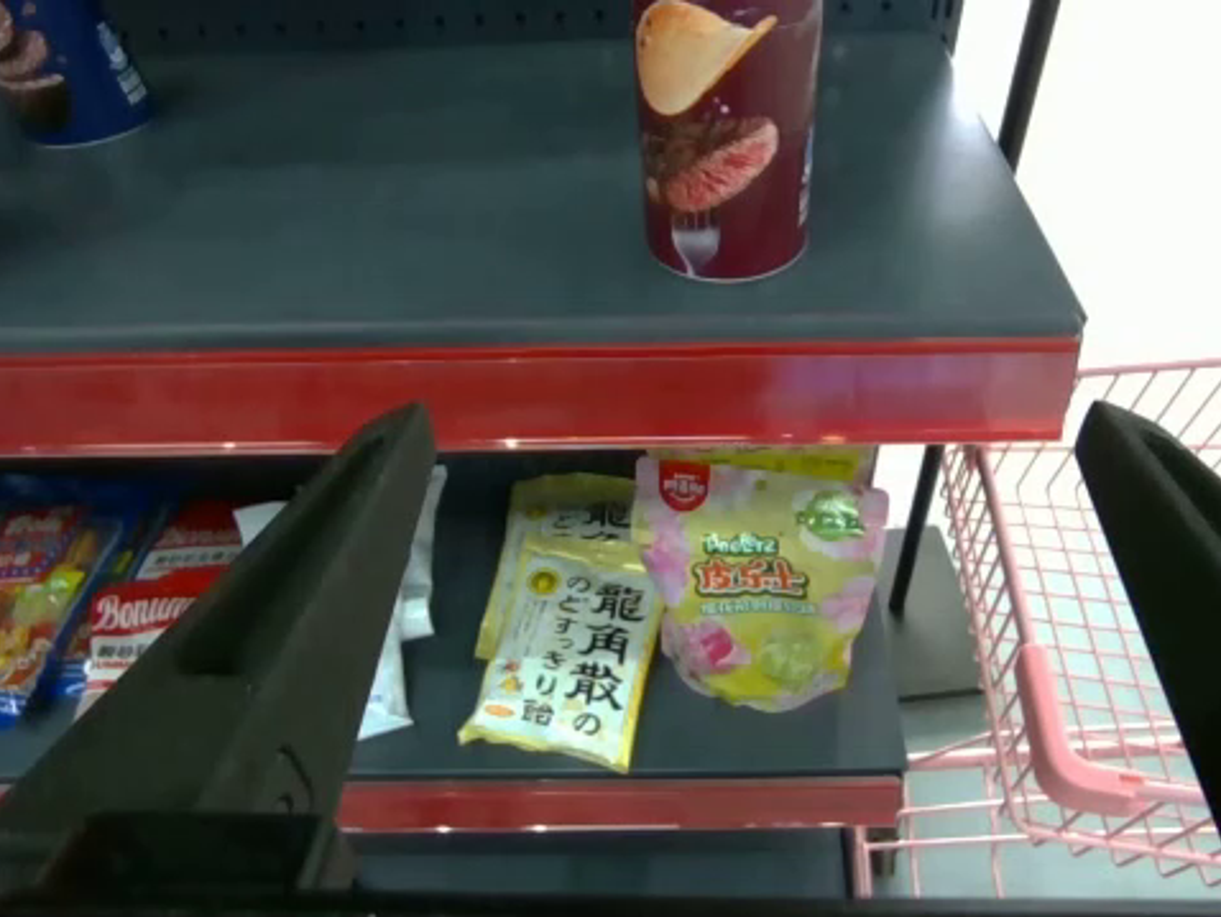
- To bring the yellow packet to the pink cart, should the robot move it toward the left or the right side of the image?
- Right.
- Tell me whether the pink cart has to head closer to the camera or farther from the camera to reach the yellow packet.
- Farther.
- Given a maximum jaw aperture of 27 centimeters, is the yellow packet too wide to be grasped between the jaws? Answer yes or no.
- No.
